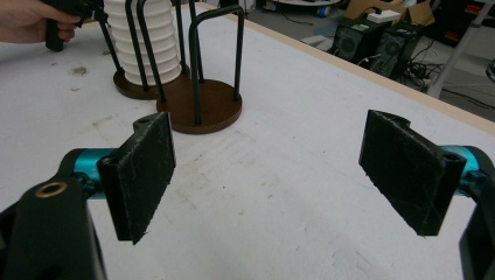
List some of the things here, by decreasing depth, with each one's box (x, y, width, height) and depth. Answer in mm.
white power adapter: [367, 10, 33, 13]; 1514 mm
black computer tower: [369, 21, 56, 58]; 1467 mm
black computer tower: [328, 18, 63, 46]; 1465 mm
white cup stack: [104, 0, 77, 85]; 296 mm

